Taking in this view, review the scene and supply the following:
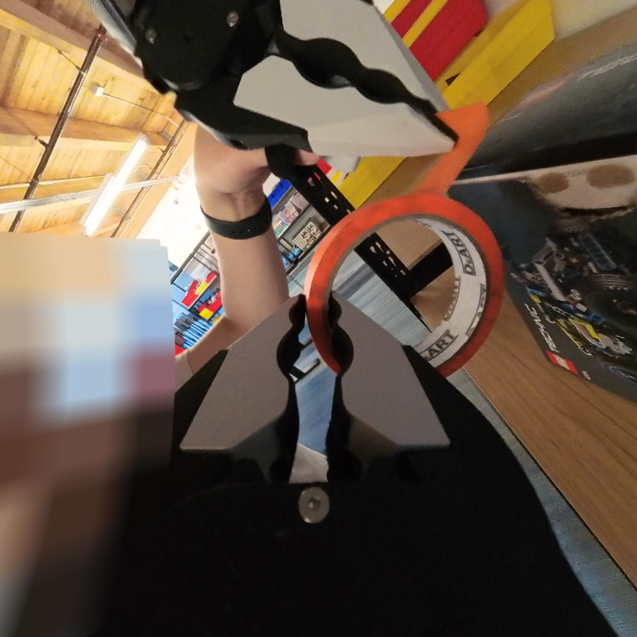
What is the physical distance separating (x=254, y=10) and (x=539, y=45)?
85.3cm

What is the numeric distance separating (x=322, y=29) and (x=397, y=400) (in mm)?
157

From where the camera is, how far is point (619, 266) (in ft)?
0.333

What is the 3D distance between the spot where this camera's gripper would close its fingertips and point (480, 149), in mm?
111

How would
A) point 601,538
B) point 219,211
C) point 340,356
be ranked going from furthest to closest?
1. point 219,211
2. point 601,538
3. point 340,356

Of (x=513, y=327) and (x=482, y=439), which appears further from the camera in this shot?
(x=513, y=327)

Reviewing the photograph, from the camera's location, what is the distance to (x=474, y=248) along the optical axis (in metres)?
0.124

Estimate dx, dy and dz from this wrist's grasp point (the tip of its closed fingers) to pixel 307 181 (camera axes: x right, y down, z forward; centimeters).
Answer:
(-1.2, -15.3, 17.1)

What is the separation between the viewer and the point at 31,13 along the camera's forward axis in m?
1.913

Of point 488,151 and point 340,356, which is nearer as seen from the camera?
point 340,356

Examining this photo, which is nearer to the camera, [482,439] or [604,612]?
[482,439]

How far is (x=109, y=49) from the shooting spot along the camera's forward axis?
9.006 feet

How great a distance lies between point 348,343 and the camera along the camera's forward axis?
3.82 inches

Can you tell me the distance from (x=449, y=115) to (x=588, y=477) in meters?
0.237

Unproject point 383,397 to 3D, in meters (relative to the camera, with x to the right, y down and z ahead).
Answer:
(0.018, 0.023, 0.076)

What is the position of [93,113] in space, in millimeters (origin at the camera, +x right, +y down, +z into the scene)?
(-2783, -2528, 3304)

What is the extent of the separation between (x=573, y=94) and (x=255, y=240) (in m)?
0.247

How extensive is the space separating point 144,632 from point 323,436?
2275 millimetres

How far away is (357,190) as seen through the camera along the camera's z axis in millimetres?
889

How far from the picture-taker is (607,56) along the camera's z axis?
0.117m

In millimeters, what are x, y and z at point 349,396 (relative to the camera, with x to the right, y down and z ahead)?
(9, 22, 77)

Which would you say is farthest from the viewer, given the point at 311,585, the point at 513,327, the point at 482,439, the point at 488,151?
the point at 513,327

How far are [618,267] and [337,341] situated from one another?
11.1cm

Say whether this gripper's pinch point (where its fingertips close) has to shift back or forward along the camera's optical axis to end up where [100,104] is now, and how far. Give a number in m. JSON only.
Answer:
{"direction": "forward", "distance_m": 3.110}

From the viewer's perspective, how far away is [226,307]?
36.1 cm

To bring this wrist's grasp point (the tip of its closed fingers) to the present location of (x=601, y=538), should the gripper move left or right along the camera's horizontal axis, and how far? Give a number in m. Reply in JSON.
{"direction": "right", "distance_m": 0.171}

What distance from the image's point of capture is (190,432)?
0.068 m
